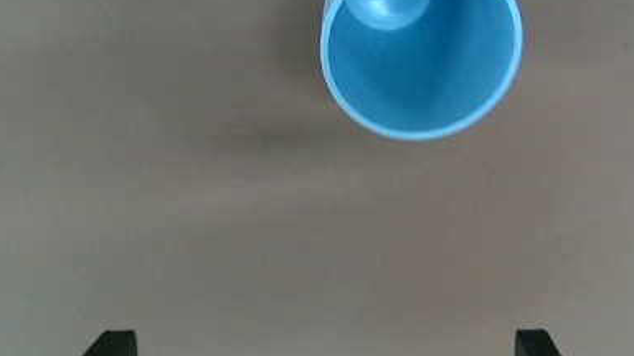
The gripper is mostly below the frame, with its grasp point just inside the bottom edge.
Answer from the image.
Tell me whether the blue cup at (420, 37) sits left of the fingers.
No
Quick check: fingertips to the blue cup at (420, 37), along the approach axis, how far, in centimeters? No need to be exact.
About 18 centimeters
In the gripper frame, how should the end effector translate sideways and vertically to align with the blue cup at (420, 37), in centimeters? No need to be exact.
4 centimeters to the right; 8 centimeters up
